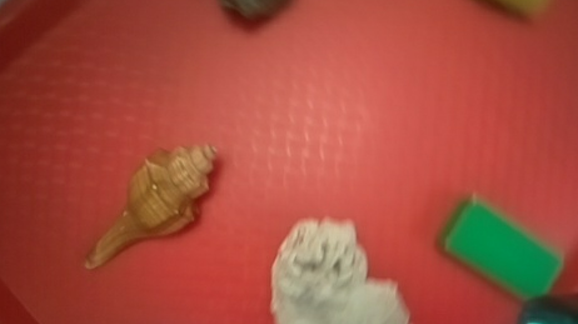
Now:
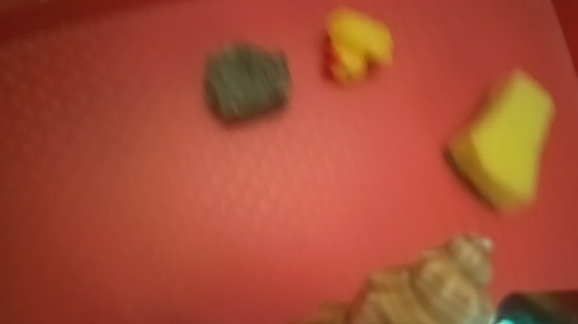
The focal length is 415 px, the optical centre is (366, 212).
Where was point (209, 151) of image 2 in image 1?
[245, 56]
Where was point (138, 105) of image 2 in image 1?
[171, 38]
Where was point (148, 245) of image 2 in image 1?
[226, 154]
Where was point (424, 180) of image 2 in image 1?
[447, 13]
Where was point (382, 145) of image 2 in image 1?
out of view
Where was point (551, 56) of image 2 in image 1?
out of view
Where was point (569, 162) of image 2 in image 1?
out of view
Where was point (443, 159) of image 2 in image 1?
out of view
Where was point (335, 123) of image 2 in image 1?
out of view
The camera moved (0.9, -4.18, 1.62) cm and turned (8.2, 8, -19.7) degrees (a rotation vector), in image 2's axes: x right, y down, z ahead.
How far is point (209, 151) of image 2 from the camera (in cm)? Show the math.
Same point in image 1: (245, 56)
Lens distortion: small
With the camera's turn undone = (245, 56) rotated by (-8.2, -8, 19.7) degrees = (239, 74)
Shift in y = 74 − 151 = -77 px
Pixels from centre = 74 − 212 = -138 px
Depth = (focal length × move down − pixels from centre × move ahead) / shift = (415 × (-4.18) − (-138) × 1.62) / (-77) = (-1734.7 − (-223.56)) / (-77) = -1511.14 / (-77) = 19.6 cm
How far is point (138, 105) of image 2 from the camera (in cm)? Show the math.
Same point in image 1: (171, 38)
Lens distortion: too large to triangulate
Depth ≈ 18.1 cm
